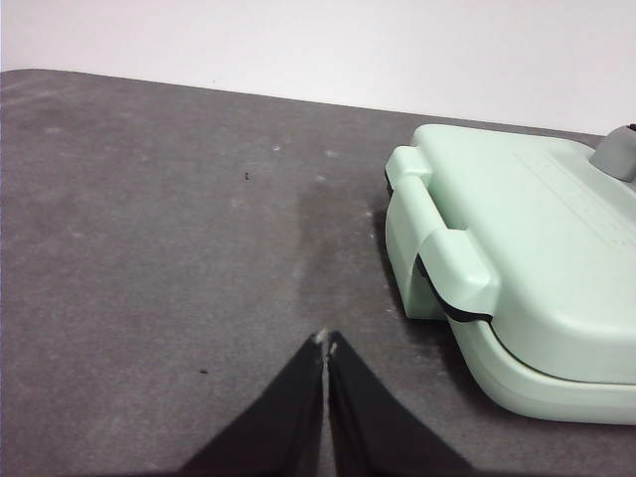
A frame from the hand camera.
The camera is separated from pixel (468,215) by 26.9 centimetres.
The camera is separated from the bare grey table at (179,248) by 34.1 centimetres.
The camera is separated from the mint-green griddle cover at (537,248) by 23.8 centimetres.
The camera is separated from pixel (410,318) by 30.9 centimetres.
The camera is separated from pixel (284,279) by 32.8 centimetres.
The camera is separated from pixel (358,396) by 8.6 centimetres.
